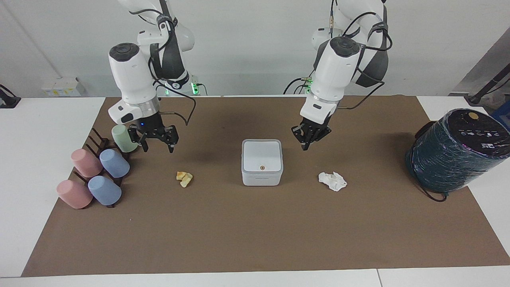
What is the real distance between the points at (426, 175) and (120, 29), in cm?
184.4
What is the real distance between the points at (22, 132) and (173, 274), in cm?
95.2
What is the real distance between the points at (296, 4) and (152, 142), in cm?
117.8
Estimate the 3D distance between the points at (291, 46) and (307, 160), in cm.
103.5
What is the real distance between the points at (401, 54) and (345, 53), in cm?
163.6
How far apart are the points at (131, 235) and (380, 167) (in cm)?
98.4
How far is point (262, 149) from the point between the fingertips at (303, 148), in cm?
16.7
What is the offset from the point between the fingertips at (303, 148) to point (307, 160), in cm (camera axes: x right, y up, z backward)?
5.9, -5.5, -22.1
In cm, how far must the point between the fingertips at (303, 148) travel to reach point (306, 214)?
25.9
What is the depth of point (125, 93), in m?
0.627
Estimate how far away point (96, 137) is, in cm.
102.8
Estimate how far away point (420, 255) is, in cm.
82.1
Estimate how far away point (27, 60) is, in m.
1.721
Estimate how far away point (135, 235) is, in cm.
83.9
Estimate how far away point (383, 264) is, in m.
0.797
